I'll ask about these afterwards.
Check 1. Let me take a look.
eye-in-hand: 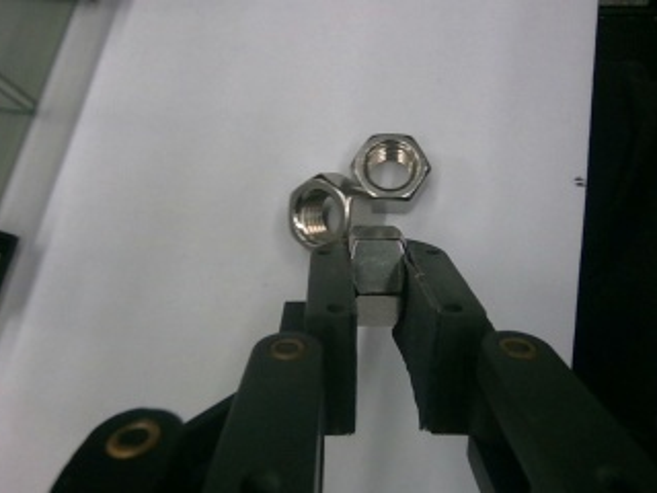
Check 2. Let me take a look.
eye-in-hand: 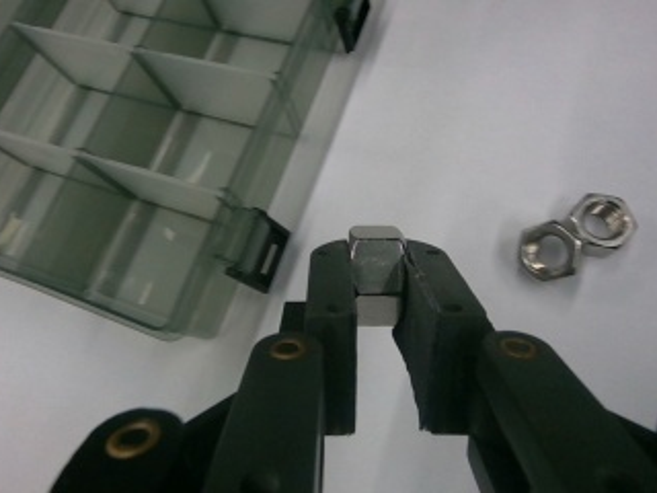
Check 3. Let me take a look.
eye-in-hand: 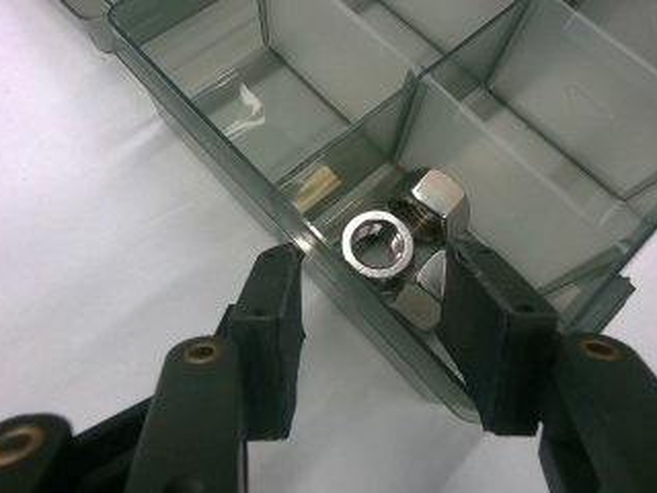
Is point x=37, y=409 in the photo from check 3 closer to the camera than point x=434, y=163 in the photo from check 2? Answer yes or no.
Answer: yes
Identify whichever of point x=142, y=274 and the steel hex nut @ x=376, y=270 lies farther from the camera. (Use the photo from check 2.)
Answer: point x=142, y=274
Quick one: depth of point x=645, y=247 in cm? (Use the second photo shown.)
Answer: 16.4cm
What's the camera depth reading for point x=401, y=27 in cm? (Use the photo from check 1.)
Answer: 15.1cm
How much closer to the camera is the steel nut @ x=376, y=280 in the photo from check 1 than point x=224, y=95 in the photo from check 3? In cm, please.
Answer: 5.8cm
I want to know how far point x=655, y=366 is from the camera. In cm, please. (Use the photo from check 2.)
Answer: 15.2cm
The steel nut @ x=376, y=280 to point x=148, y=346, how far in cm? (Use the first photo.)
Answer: 7.7cm
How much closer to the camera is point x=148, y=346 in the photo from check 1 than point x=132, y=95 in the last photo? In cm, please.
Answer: 2.2cm
